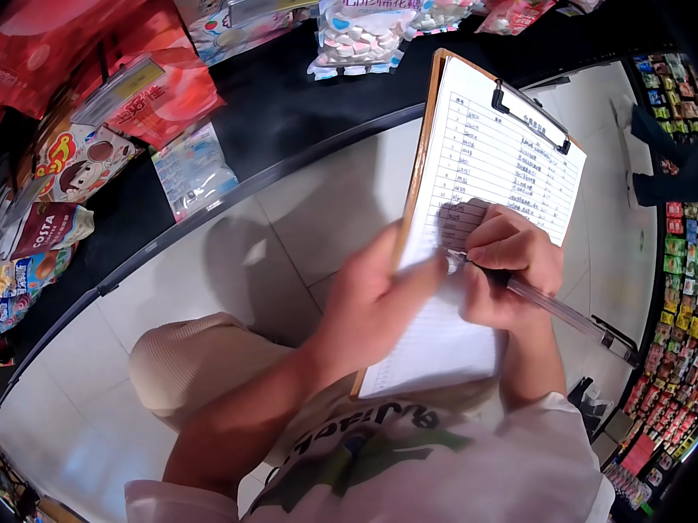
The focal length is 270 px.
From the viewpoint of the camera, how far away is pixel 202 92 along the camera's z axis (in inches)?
9.78

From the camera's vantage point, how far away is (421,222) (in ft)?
0.598

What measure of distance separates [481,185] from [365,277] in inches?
4.49

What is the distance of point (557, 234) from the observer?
22.9 centimetres

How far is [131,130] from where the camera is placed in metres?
0.216

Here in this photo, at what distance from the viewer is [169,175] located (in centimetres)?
42.4

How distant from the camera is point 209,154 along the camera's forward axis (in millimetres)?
434

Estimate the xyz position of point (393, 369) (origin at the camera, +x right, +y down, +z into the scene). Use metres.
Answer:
(0.043, 0.101, 0.238)

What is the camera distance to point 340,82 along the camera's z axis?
481 millimetres

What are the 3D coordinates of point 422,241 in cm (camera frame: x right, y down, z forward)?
(5.3, -1.5, 18.9)

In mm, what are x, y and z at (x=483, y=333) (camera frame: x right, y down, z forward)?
(146, 77, 257)

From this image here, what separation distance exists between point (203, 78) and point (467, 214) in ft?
1.058

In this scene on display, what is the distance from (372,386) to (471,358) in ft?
0.399

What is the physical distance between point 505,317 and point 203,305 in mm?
644

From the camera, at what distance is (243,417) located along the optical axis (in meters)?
0.197

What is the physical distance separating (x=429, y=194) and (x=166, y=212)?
0.495 m

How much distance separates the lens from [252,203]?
0.588 metres
